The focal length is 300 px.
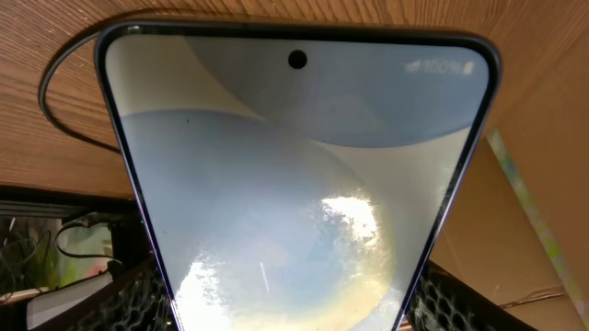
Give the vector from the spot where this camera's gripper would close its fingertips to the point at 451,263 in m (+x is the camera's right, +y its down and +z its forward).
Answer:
(0.446, 0.244, 0.751)

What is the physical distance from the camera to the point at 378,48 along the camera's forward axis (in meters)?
0.055

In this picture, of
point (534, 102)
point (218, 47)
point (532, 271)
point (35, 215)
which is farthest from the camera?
point (532, 271)

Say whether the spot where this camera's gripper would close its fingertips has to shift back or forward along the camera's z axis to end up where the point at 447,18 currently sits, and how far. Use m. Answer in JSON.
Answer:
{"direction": "forward", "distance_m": 0.204}

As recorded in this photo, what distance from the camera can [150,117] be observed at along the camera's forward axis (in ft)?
0.204

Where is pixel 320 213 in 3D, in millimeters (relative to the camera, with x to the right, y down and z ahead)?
(6, 12, 75)

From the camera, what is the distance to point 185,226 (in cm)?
7.7

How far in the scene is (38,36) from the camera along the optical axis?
0.634 ft

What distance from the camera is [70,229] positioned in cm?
45.7

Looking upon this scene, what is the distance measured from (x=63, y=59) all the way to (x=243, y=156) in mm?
227

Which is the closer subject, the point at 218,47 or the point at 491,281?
the point at 218,47

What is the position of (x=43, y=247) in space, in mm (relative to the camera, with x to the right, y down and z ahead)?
(-1071, 348, 1259)

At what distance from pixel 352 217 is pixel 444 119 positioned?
1.23 inches

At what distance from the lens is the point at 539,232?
0.804 metres

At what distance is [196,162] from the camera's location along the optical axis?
6.8 cm

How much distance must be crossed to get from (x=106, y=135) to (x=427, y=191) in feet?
1.127

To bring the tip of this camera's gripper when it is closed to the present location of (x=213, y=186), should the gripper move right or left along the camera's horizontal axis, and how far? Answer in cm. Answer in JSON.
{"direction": "left", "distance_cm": 1.9}

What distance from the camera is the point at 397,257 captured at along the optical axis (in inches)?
3.23

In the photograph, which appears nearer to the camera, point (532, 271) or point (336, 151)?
point (336, 151)

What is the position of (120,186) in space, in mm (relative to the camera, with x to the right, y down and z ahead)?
(-264, 30, 447)

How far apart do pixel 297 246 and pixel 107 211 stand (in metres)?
0.483

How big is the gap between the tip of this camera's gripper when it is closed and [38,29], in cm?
22.4

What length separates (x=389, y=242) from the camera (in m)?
0.079

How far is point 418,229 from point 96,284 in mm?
571

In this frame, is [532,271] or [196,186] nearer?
[196,186]

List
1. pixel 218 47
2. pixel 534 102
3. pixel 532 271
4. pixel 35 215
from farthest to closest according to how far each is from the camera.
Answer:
pixel 532 271 → pixel 534 102 → pixel 35 215 → pixel 218 47

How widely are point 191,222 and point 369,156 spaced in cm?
4.7
